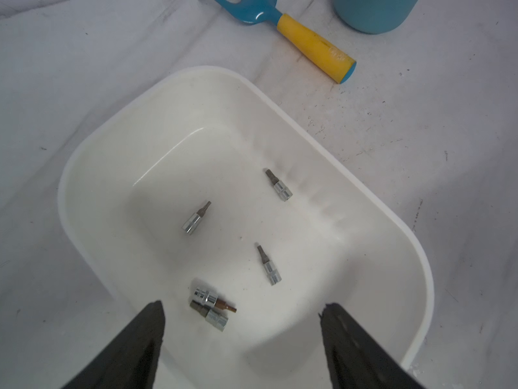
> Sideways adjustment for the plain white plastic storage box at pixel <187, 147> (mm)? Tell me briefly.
Should be 60 mm left.
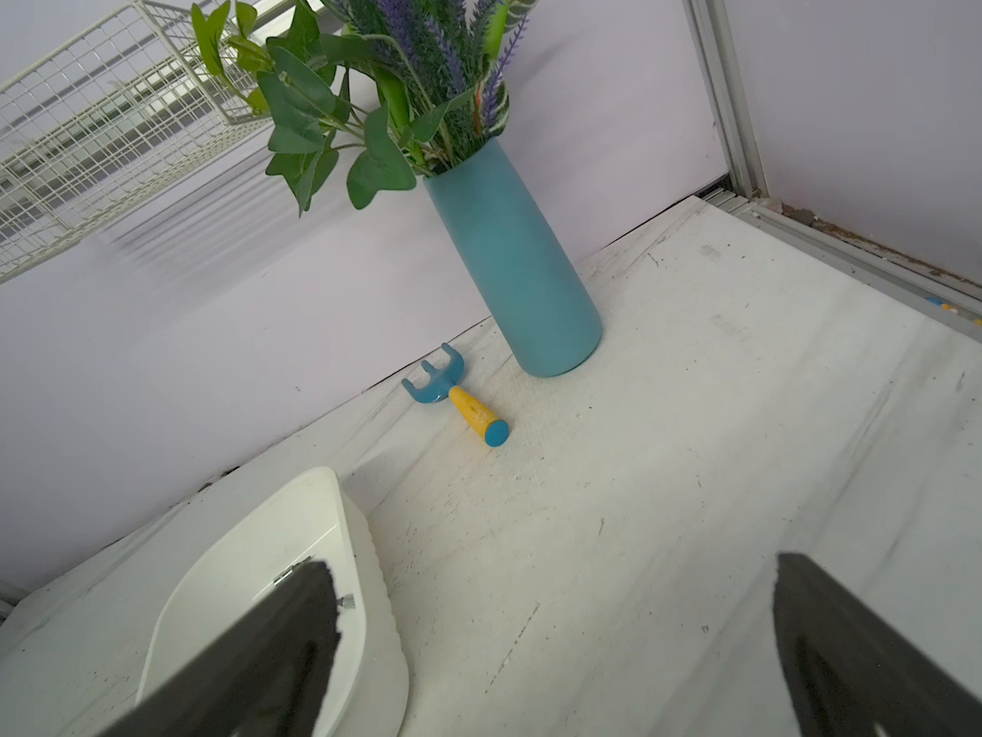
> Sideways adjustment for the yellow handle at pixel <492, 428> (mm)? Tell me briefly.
Should be 56 mm left.
